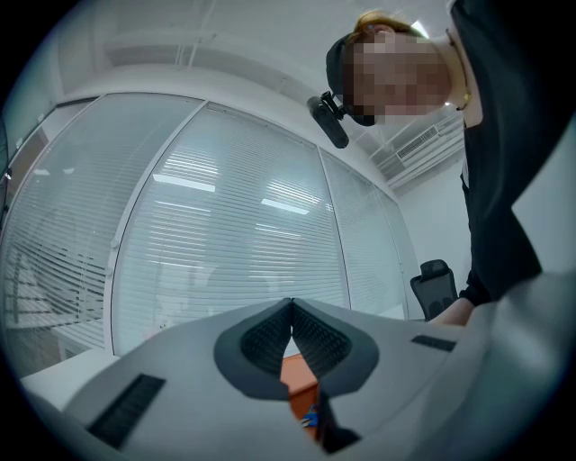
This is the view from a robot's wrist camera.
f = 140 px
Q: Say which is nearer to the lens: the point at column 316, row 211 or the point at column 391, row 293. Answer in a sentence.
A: Looking at the point at column 316, row 211 and the point at column 391, row 293, what sits nearer the lens is the point at column 316, row 211.
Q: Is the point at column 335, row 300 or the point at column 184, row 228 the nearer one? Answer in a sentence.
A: Of the point at column 335, row 300 and the point at column 184, row 228, the lower depth value goes to the point at column 184, row 228.
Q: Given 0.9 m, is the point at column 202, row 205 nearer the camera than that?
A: Yes
